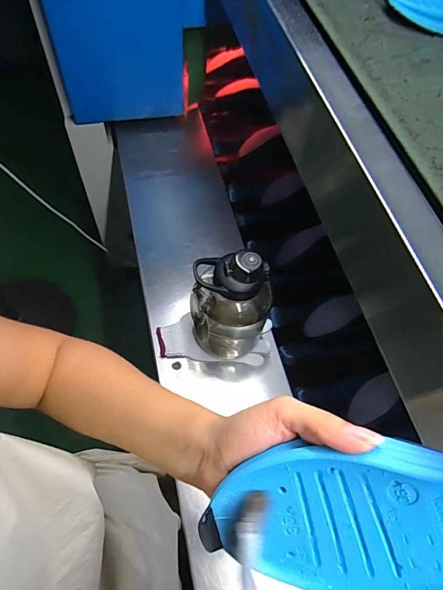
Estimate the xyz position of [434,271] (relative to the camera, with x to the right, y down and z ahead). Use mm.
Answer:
(167, -14, 305)

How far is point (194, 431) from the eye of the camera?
23.4 cm

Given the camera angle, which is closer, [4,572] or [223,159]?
[4,572]

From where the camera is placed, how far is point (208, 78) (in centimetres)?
120.0

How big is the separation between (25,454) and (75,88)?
1.16 metres

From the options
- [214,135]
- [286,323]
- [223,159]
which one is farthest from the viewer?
[223,159]

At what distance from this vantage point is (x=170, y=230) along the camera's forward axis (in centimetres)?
85.6

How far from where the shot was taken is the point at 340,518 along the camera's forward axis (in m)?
0.20

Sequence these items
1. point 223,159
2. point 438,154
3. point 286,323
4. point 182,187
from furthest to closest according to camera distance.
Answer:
point 223,159, point 182,187, point 286,323, point 438,154

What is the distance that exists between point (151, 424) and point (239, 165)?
877 mm

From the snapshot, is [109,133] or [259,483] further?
[109,133]

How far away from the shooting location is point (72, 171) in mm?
2031

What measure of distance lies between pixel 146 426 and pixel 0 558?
0.11 meters

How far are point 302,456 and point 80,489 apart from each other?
169mm

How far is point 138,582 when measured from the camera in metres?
0.34

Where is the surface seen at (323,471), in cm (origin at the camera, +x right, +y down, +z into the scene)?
(5.7, 10.1, 19.7)

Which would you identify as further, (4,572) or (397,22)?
(397,22)

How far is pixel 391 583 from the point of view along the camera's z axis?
18.5cm

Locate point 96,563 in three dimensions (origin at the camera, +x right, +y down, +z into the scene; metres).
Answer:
(-0.103, 0.222, 0.269)

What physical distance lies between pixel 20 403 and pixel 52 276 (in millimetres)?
1502

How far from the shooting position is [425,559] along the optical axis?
179mm

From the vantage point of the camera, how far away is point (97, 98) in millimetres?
1124

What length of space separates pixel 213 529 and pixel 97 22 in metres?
1.15
